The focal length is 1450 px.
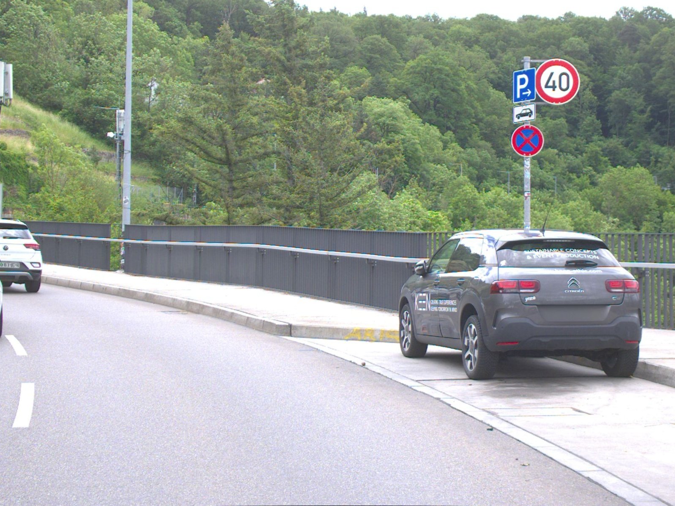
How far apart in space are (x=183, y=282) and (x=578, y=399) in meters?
20.1

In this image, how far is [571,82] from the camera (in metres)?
18.8

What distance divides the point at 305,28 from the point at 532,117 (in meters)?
28.9

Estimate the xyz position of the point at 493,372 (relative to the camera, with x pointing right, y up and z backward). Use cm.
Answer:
(152, -116, -1411)

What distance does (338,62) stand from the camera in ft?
159

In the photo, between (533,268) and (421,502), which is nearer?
(421,502)

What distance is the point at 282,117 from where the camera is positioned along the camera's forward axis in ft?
179

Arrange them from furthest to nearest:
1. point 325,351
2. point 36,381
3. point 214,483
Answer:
point 325,351
point 36,381
point 214,483

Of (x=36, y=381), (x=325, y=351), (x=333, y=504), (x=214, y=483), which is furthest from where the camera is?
(x=325, y=351)

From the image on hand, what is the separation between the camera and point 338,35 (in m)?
48.1

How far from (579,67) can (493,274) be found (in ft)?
17.7

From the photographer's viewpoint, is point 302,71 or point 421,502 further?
point 302,71

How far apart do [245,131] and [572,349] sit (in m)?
38.5

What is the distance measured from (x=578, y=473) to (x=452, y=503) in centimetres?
130

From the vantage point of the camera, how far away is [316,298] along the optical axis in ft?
87.1

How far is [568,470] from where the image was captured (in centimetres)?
901

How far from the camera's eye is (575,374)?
15.1 metres

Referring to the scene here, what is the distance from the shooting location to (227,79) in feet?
176

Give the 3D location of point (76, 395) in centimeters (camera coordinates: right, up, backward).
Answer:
(-232, -126, -1285)

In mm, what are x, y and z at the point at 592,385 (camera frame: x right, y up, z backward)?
(2480, -1278, -14080)

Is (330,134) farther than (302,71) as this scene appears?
No

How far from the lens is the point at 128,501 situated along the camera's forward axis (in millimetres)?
7949

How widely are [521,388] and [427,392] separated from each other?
95cm
